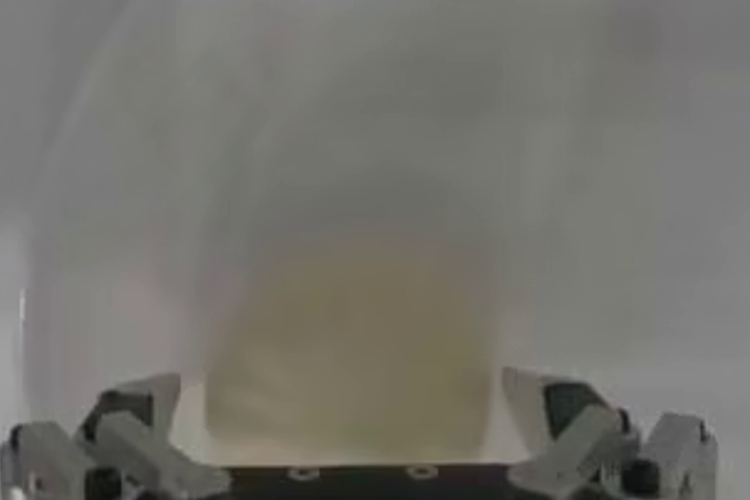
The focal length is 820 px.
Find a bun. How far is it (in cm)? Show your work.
Position in the image: (352, 352)
Edges: (216, 352), (491, 352)
Size in pixels = 491 - 216 = 275 px
True size ≈ 8.4 cm
Distance = focal length * true size / size in pixels = 820 * 8.4 / 275 = 25.0 cm
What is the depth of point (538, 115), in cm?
22.7
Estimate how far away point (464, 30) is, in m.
0.221
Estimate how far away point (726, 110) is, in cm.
22.5
